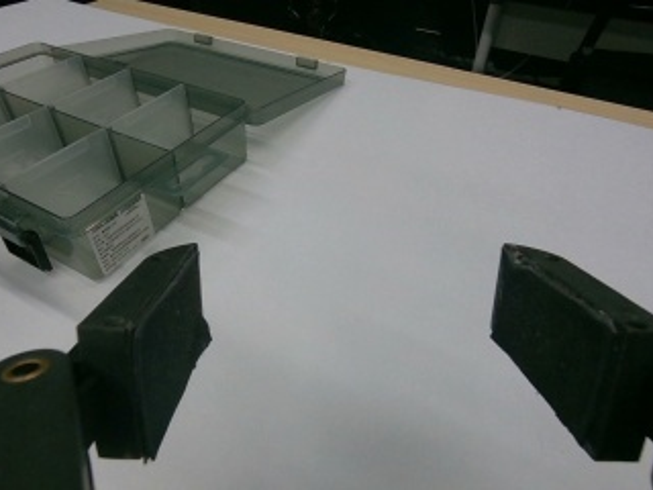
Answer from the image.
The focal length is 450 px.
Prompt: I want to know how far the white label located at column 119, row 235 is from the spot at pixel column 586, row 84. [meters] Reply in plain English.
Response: Measured in 3D, the distance from the white label located at column 119, row 235 to the spot at pixel column 586, row 84 is 0.93 m.

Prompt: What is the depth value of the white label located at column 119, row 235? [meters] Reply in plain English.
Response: Looking through the camera, the white label located at column 119, row 235 is about 0.21 m away.

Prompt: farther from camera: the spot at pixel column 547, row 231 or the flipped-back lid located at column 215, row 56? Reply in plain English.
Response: Checking the spot at pixel column 547, row 231 against the flipped-back lid located at column 215, row 56, the farther from the camera turns out to be the flipped-back lid located at column 215, row 56.

